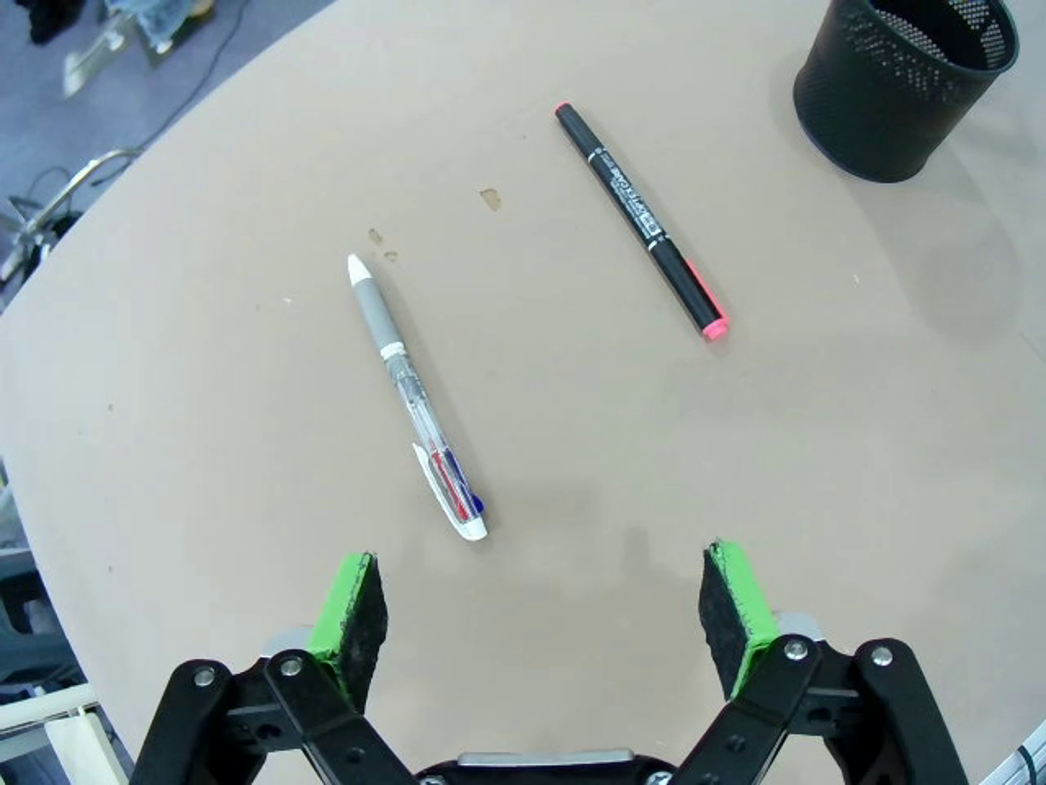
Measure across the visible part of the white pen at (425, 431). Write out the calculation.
True size ≈ 13.7 cm
Edges: (348, 269), (478, 541)
Size in the image = sqrt((478 - 348)^2 + (541 - 269)^2) = 301 px
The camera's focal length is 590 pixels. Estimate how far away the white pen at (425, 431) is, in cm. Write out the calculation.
Distance = focal length * true size / size in the image = 590 * 13.7 / 301 = 26.9 cm
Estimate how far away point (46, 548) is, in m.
0.288
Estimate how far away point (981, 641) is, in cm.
20.7
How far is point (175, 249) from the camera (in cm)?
29.2
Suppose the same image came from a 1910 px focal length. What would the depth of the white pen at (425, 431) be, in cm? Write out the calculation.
Distance = focal length * true size / size in the image = 1910 * 13.7 / 301 = 86.9 cm
